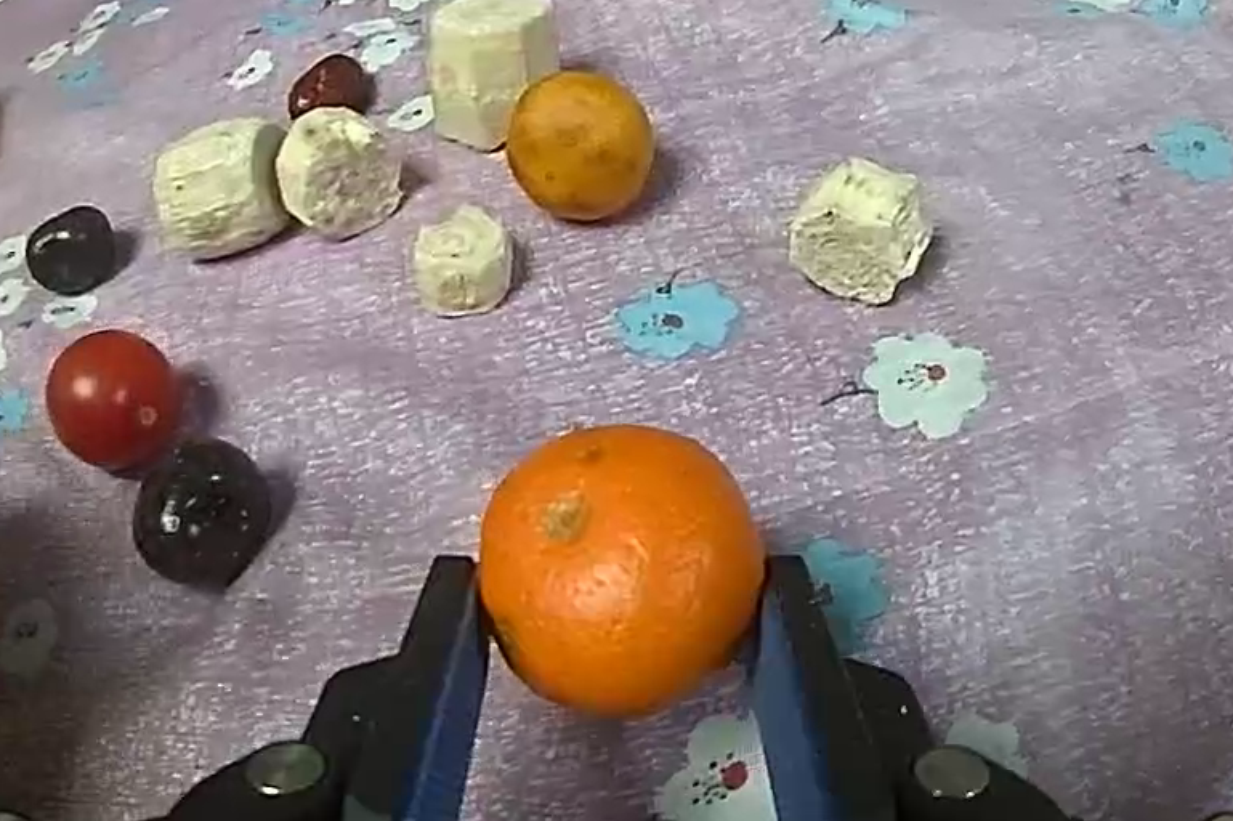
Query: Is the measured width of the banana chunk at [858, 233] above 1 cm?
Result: Yep.
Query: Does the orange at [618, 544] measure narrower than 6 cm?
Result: Yep.
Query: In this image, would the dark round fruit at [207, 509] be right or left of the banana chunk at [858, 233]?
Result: left
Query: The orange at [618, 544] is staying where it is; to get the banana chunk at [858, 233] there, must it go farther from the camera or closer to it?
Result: closer
